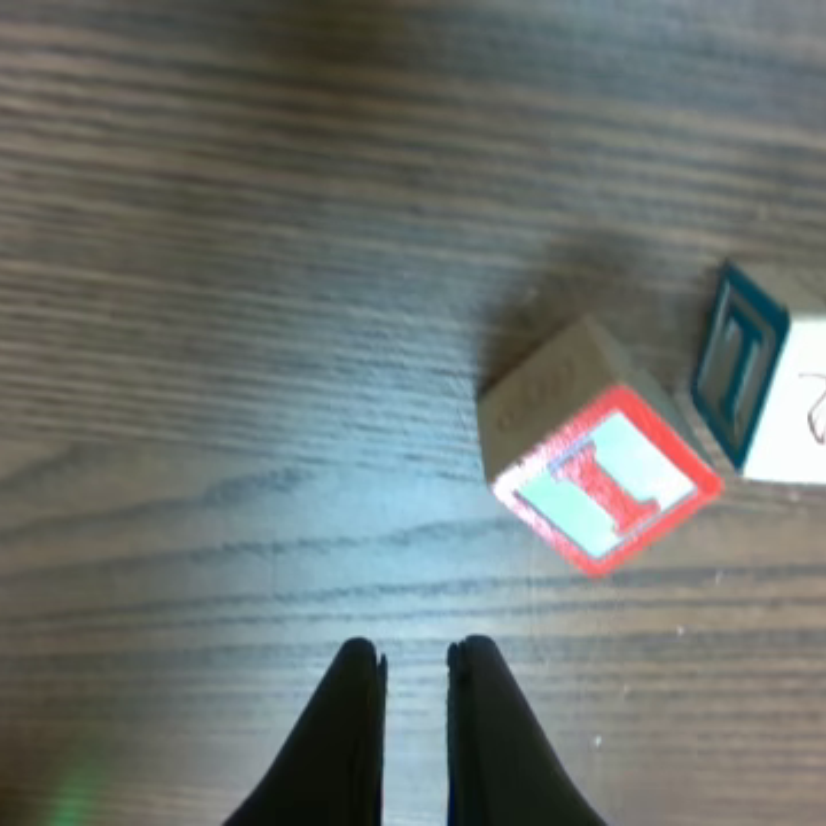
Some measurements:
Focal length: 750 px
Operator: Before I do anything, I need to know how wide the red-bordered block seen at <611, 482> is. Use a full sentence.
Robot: Width-wise, the red-bordered block seen at <611, 482> comes in at 29 mm.
